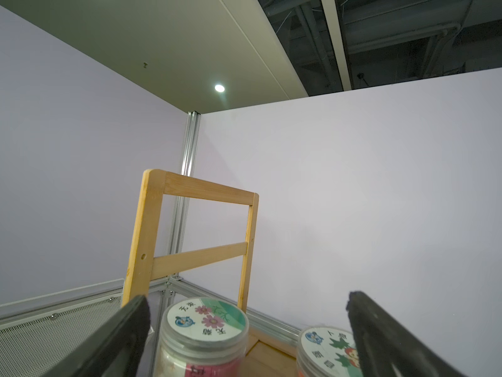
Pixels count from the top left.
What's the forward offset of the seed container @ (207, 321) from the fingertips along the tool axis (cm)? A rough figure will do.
6 cm more.

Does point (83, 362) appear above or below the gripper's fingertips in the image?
In the image, point (83, 362) is below the gripper's fingertips.

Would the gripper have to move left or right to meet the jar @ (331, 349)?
My answer: right.

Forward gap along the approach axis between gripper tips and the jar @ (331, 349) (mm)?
Something like 48 mm.

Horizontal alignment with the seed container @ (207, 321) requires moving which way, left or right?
Confirmed: left.

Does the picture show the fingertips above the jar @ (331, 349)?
Yes.

